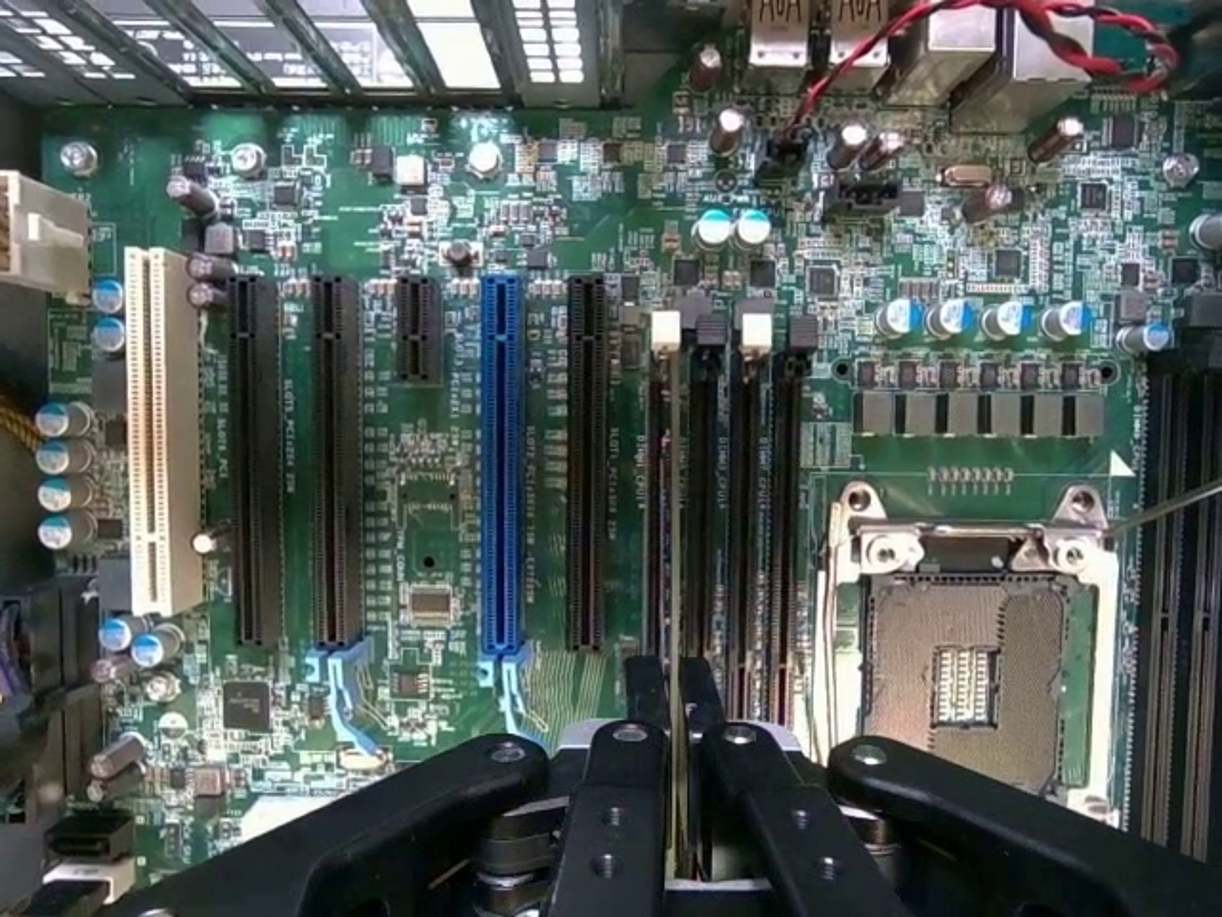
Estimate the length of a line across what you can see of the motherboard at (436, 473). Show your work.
Physical size ≈ 26.9 cm
Edge pixels: (48, 497), (1143, 431)
Size in pixels = √((1143 − 48)² + (497 − 431)²) = 1097 px
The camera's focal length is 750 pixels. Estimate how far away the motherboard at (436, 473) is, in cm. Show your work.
Distance = focal length × physical size / size in pixels = 750 × 26.9 / 1097 = 18.4 cm
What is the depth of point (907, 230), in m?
0.184
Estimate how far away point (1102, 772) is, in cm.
18.9
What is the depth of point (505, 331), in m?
0.179
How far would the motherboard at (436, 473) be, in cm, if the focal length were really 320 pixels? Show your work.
Distance = focal length × physical size / size in pixels = 320 × 26.9 / 1097 = 7.8 cm
